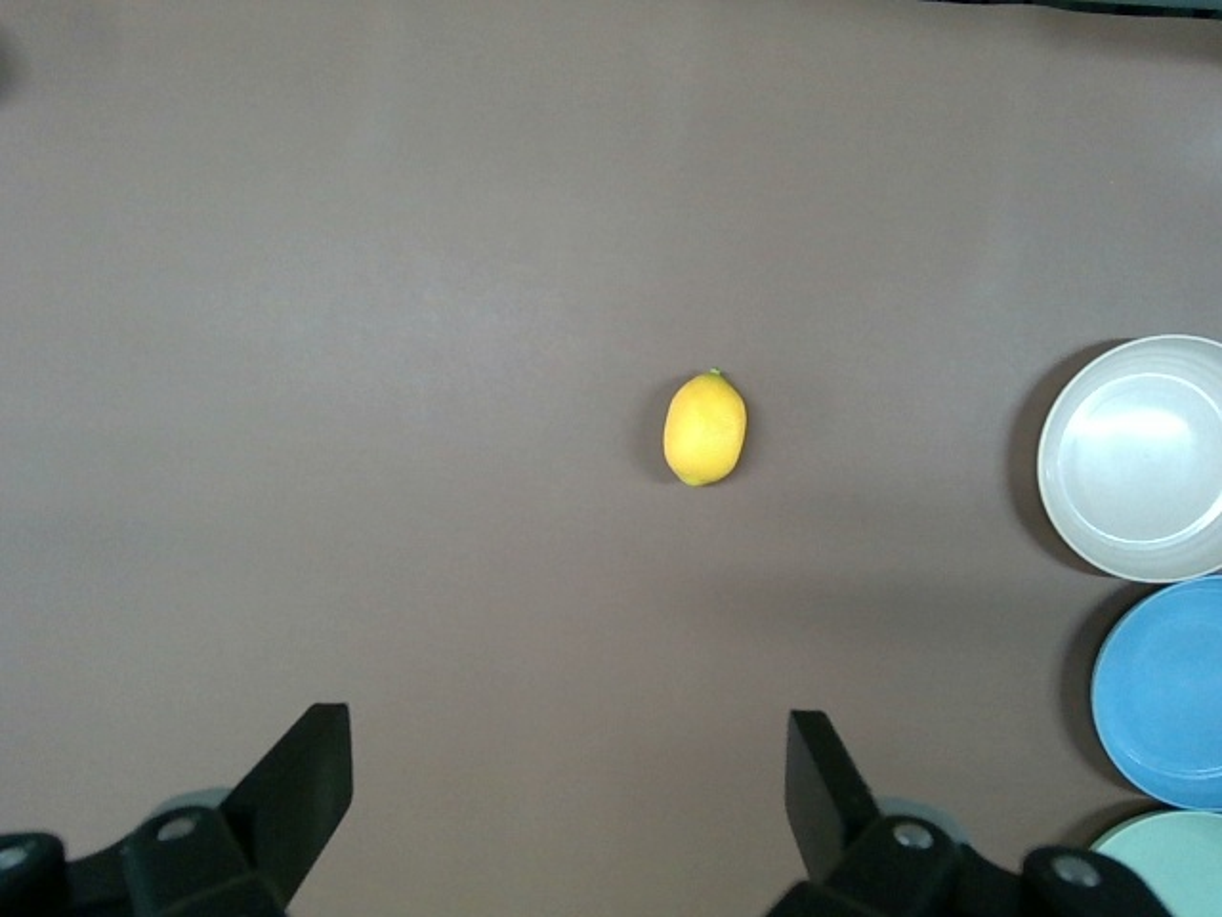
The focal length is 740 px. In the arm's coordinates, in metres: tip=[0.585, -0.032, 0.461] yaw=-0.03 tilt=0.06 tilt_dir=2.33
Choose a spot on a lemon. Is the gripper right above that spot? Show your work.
Lemon: at (707, 419)
Going straight down, the gripper lands at: (627, 513)
Offset right in the picture ~ 0.063 m
Offset up in the picture ~ 0.077 m
Picture right, in the arm's axes = (cos(yaw), sin(yaw)) = (cos(-0.03), sin(-0.03)) = (1.000, -0.030)
Picture up, in the arm's axes = (-sin(yaw), cos(yaw)) = (0.030, 1.000)
Move = offset right * picture right + offset up * picture up = 0.063 * (1.000, -0.030) + 0.077 * (0.030, 1.000) = (0.065, 0.075) m
Target = tip + move = (0.585, -0.032) + (0.065, 0.075) = (0.650, 0.043) m
Length of the move = sqrt(0.065**2 + 0.075**2) = 0.099 m
Lined up (within 0.02 m)? 0.099 >= 0.02, so no
